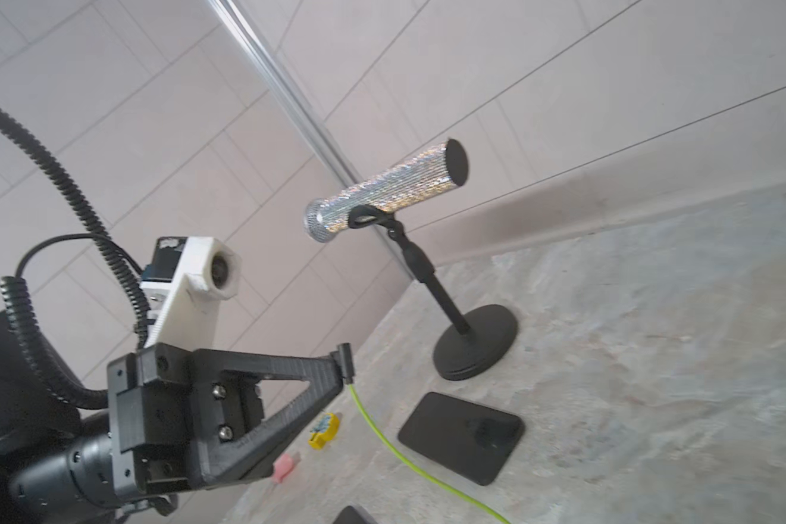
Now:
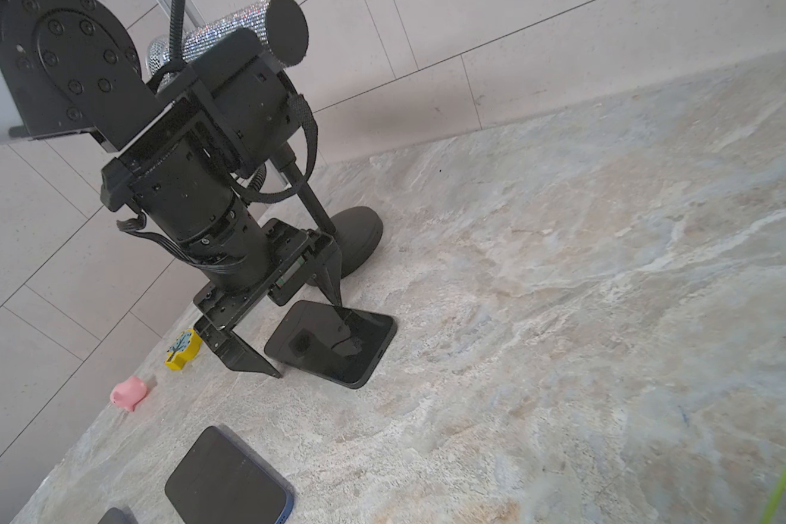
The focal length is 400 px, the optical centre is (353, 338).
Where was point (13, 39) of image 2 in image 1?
moved
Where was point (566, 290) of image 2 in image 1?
[710, 404]
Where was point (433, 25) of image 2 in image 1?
[551, 146]
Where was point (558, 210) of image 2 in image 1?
[697, 316]
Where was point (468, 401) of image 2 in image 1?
[602, 512]
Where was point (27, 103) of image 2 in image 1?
moved
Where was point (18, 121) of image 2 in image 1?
moved
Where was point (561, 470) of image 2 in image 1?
out of view
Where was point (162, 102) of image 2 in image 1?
moved
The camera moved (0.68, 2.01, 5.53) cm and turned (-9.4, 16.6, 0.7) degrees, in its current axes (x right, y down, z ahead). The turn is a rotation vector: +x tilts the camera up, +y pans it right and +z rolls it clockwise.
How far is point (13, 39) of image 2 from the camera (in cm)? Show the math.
In image 1: it moved, so can't triangulate
Estimated depth ~ 20.2 cm
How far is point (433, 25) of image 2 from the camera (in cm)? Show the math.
In image 1: (551, 146)
Lens distortion: small, but non-square pixels can throw off triangulation
Estimated depth ~ 44.8 cm
